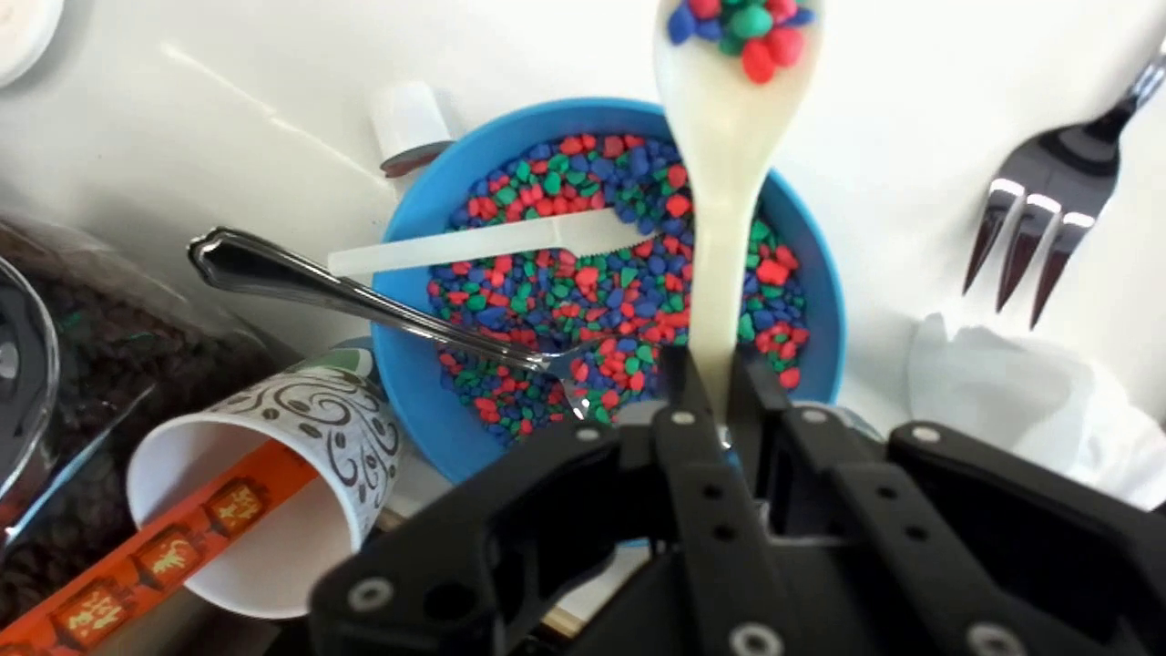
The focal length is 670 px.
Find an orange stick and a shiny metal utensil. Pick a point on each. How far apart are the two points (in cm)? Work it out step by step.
Orange stick: pixel (127, 584), depth ≈ 23.9 cm
Shiny metal utensil: pixel (244, 265), depth ≈ 24.4 cm
Offset in the image plane ≈ 12.1 cm
Depth offset = 24.4 - 23.9 = 0.5 cm
Straight-line distance = √(offset in the image plane² + depth offset²) = √(12.1² + 0.5²) = 12.1 cm
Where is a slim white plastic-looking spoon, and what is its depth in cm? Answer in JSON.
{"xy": [731, 115], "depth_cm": 14.5}
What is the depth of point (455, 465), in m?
0.278
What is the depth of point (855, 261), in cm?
28.3
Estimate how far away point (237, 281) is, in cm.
24.5
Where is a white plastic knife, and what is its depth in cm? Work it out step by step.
Pixel: (588, 233)
Opposite edges: (330, 271), (636, 226)
Span in the image = √((636 - 330)² + (271 - 226)²) = 309 px
Actual span ≈ 11.3 cm
Depth = focal length × actual span / span in the image = 670 × 11.3 / 309 = 24.5 cm
